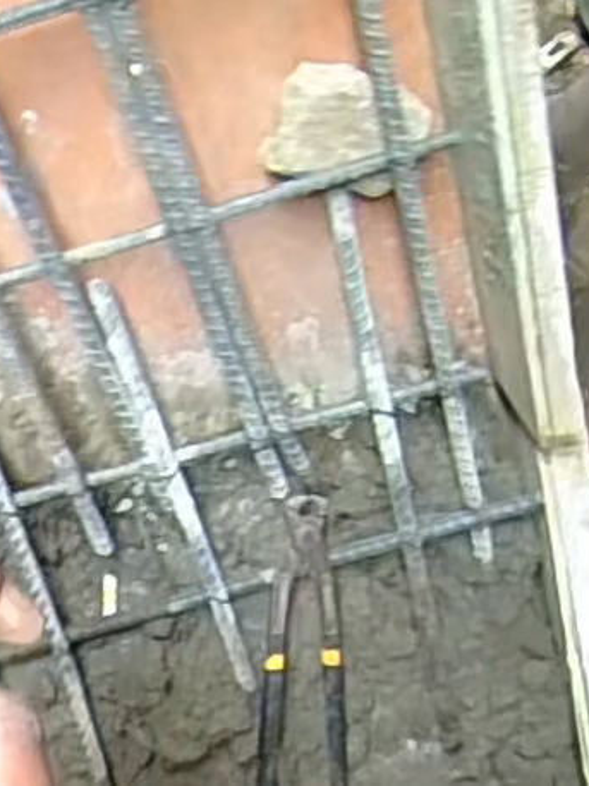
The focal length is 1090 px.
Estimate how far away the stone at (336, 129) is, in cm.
63.1
